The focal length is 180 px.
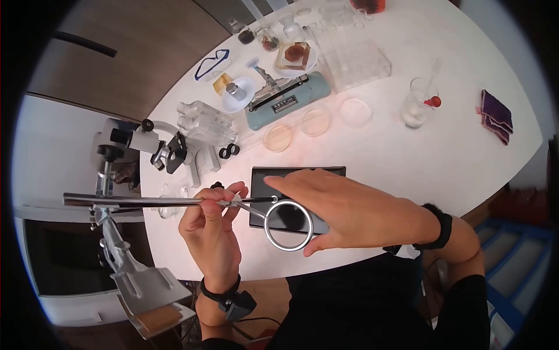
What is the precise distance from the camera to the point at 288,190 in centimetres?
18.7

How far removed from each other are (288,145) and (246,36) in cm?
41.8

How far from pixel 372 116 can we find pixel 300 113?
0.483 ft

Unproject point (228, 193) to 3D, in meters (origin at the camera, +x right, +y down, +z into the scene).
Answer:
(-0.065, 0.016, 0.189)

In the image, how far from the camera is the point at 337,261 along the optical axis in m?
0.31

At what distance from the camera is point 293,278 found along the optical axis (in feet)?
1.70

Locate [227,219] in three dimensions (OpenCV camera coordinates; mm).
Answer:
(-88, 58, 249)

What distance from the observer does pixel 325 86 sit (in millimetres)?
326

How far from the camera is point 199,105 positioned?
32.2cm

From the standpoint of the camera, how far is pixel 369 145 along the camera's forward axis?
299mm

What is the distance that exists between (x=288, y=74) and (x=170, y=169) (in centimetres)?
33.7

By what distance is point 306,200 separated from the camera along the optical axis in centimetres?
17.4

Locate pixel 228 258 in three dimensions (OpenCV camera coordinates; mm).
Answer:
(-71, 94, 190)

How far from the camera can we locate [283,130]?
0.36 m

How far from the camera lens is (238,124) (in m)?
0.42
